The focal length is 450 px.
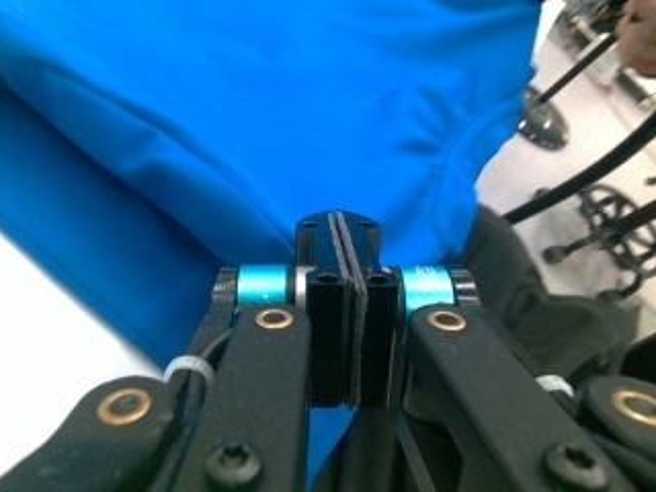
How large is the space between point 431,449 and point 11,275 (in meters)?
0.110

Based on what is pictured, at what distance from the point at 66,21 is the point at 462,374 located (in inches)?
7.47

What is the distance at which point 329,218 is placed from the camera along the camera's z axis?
0.385ft

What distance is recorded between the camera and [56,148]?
0.145 metres

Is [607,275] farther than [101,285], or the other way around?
[607,275]

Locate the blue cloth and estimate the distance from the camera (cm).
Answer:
(271, 101), 19.8 cm

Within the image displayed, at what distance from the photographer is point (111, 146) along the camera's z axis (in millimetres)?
133

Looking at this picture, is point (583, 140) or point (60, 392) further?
point (583, 140)

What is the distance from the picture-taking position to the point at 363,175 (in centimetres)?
20.3

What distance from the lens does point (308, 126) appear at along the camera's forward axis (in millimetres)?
202

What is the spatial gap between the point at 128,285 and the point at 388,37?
215 mm

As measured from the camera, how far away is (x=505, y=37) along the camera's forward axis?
319 mm

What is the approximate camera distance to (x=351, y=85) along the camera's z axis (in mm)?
230

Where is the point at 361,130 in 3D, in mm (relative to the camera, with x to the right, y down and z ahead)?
(16, -56, 217)

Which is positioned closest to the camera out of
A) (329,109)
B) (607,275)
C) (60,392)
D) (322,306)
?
(322,306)

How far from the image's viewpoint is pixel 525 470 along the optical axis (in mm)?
48

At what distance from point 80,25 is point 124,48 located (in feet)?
0.060

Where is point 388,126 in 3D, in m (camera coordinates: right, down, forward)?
(0.030, -0.061, 0.227)
